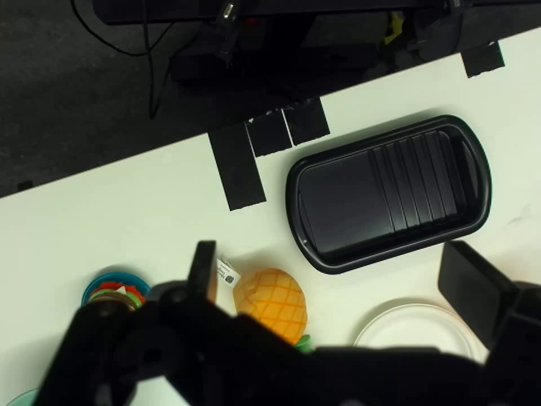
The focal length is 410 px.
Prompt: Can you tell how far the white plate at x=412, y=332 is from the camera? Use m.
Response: Roughly 0.577 meters

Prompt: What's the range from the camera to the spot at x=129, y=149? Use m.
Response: Roughly 1.310 meters

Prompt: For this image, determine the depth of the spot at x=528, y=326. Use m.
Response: Roughly 0.098 meters

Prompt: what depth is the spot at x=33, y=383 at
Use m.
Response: Roughly 0.548 meters

